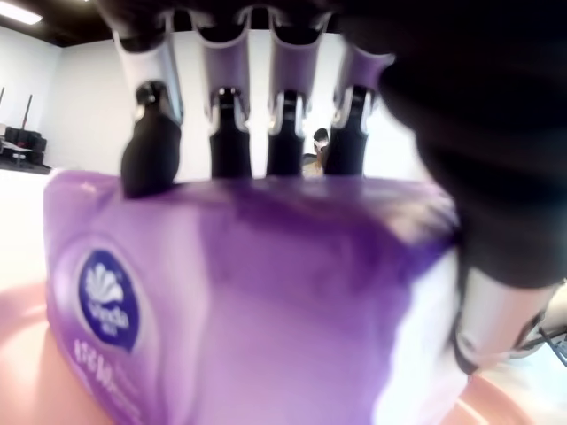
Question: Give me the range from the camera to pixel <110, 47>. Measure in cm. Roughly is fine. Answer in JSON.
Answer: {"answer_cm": 318}

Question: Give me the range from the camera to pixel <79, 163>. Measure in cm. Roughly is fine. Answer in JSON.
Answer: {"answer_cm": 328}

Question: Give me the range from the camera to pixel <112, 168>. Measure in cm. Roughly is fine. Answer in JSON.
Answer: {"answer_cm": 317}

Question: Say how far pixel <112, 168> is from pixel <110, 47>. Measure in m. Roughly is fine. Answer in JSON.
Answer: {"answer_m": 1.32}

